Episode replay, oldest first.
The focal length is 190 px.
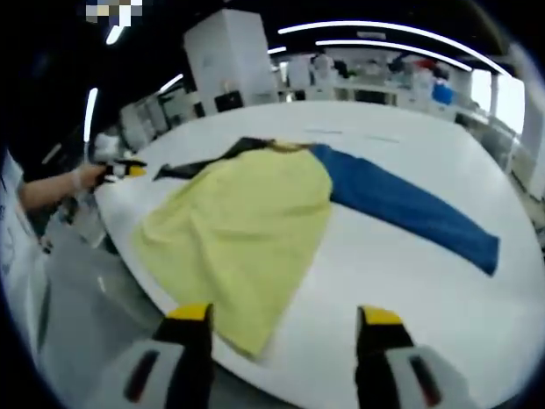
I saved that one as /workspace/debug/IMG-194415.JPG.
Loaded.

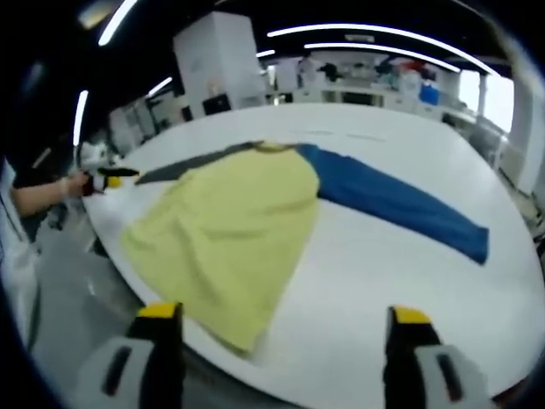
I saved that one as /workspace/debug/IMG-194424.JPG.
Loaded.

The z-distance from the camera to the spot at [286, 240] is 8.7 inches.
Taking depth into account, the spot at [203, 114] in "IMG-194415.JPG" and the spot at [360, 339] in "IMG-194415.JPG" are 144.5 inches apart.
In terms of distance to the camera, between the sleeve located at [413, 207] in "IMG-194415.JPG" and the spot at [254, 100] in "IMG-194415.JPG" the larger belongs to the spot at [254, 100] in "IMG-194415.JPG".
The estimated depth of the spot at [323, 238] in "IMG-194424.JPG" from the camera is 8.5 inches.
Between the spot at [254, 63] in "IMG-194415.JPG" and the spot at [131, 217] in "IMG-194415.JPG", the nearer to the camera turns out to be the spot at [131, 217] in "IMG-194415.JPG".
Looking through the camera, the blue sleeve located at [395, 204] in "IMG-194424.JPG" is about 9.2 inches away.
